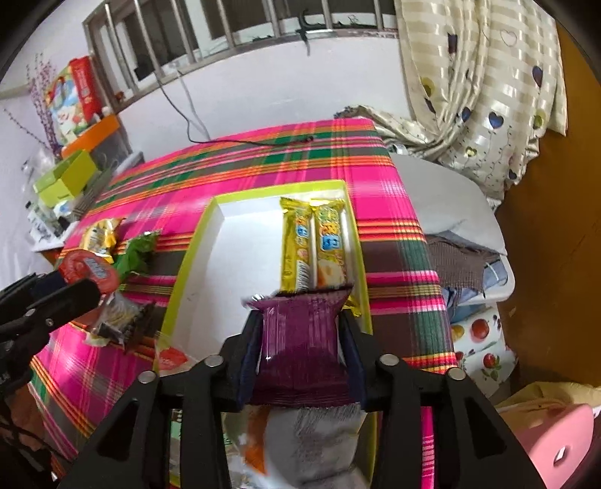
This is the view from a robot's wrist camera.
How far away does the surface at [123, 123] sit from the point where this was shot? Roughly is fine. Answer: 61 cm.
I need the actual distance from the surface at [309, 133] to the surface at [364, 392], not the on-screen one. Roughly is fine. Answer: 45 cm.
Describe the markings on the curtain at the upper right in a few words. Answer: Pale checks with scattered hearts
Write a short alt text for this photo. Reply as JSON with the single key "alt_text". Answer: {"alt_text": "A robotic gripper holds a purple packet over a white tray with a green rim, on a table with a bright plaid cloth and other snack packets."}
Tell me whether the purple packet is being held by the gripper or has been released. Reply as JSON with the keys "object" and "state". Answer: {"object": "purple packet", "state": "held"}
